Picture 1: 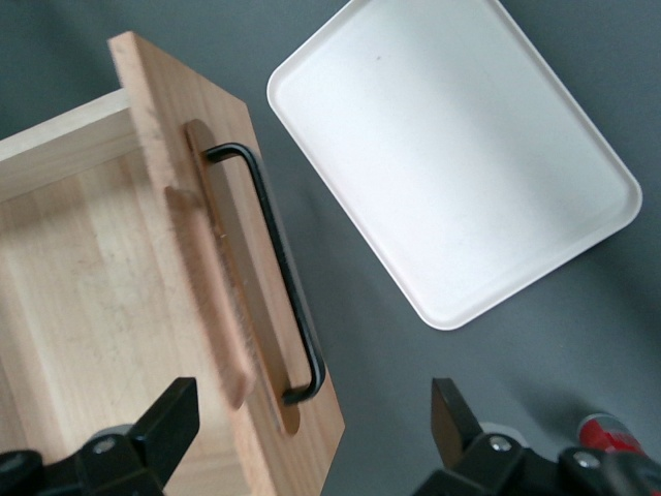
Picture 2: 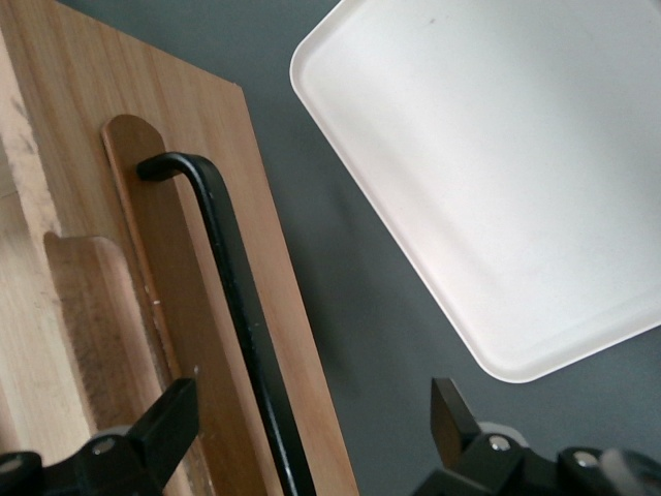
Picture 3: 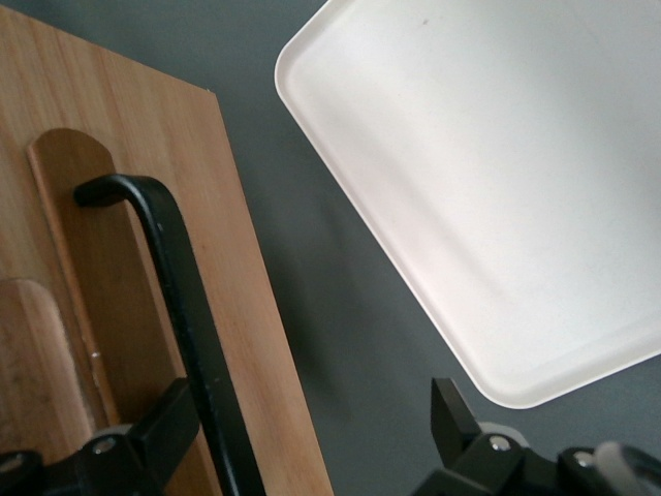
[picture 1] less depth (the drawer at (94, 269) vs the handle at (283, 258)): the handle
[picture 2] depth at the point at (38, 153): 12.5 centimeters
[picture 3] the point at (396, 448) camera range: 38.6 centimeters
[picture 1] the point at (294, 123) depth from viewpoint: 49.5 centimeters
